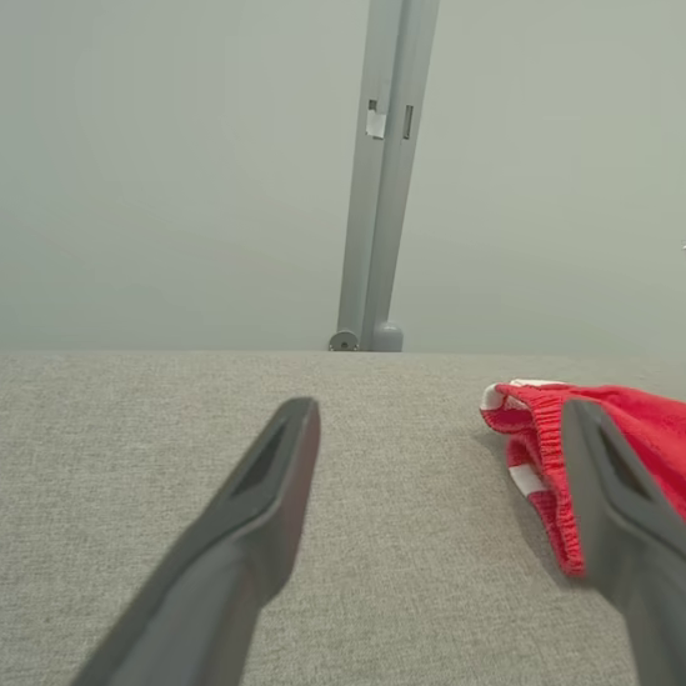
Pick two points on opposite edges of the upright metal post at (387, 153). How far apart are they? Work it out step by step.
True size ~ 6.9 cm
Edges: (353, 149), (414, 156)
Apparent size = sqrt((414 - 353)**2 + (156 - 149)**2) = 61 px
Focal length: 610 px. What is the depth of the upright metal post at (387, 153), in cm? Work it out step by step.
Distance = focal length * true size / apparent size = 610 * 6.9 / 61 = 69.0 cm
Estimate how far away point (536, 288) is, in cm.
82.5
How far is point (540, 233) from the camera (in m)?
0.786
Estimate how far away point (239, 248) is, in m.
0.676
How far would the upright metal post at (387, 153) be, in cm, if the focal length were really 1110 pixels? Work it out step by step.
Distance = focal length * true size / apparent size = 1110 * 6.9 / 61 = 125.6 cm
